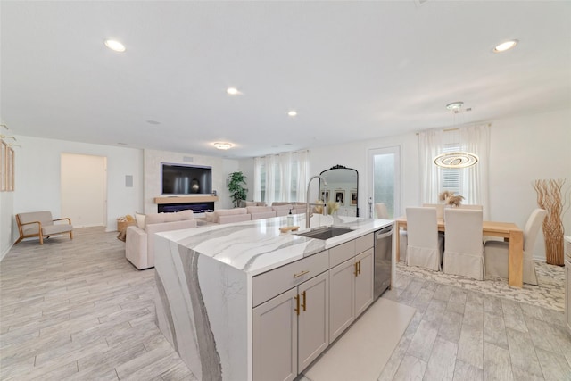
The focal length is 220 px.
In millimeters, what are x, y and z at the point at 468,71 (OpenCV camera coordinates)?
(2070, -1340, 2457)

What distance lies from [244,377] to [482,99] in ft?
14.6

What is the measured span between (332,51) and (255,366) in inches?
99.4

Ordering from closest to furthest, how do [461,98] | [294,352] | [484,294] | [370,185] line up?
[294,352] < [484,294] < [461,98] < [370,185]

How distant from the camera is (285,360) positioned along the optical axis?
1.35m

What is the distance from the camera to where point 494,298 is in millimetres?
2615

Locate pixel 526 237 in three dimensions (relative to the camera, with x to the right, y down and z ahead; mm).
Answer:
(3349, 656, 3020)

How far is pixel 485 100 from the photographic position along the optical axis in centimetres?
328

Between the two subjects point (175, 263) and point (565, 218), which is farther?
point (565, 218)

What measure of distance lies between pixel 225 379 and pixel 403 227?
367 centimetres

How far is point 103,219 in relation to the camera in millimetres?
7910

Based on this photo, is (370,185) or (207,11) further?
(370,185)

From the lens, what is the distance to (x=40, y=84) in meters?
2.73

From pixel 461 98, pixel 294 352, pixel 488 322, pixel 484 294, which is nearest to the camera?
pixel 294 352

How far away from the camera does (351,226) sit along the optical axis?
2.54m

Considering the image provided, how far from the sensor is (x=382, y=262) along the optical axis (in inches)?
104

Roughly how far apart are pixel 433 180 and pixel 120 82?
5.84 m

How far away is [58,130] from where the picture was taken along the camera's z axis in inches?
196

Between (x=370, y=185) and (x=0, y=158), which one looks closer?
(x=0, y=158)

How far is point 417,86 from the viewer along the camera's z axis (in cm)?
283

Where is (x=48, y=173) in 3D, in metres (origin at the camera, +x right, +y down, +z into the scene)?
(-6.38, -0.46, 5.86)

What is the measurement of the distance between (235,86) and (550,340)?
13.4ft

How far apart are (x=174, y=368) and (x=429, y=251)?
12.1ft
